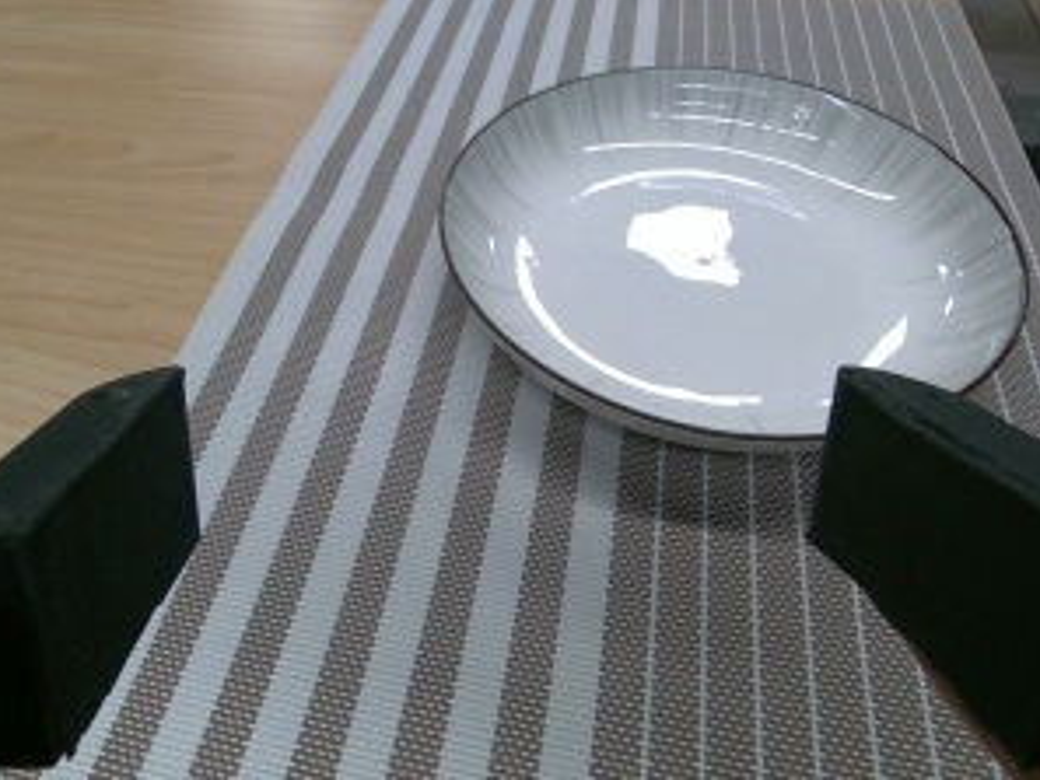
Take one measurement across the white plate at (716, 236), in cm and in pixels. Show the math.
Real size ≈ 17.4 cm
Edge pixels: (449, 260), (1020, 260)
Size in the image = 1020 - 449 = 571 px
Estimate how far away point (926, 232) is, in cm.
26.2
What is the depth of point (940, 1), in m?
0.402
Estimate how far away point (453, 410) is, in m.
0.241
